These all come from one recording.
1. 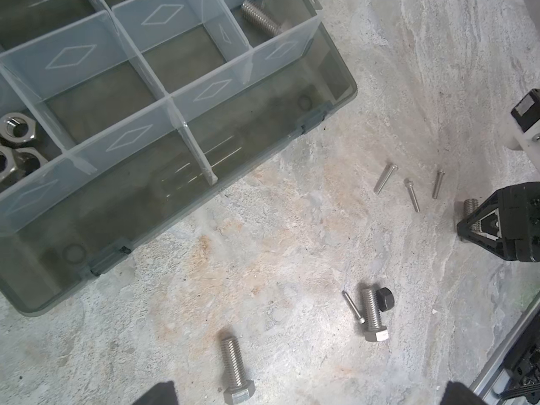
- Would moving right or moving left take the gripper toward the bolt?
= right
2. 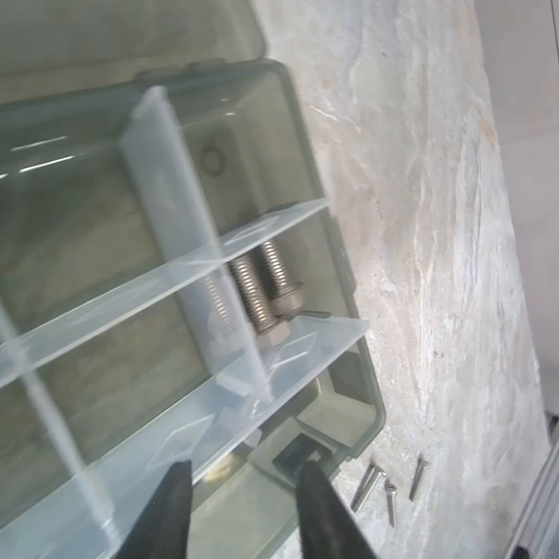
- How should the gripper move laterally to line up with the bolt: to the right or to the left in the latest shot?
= right
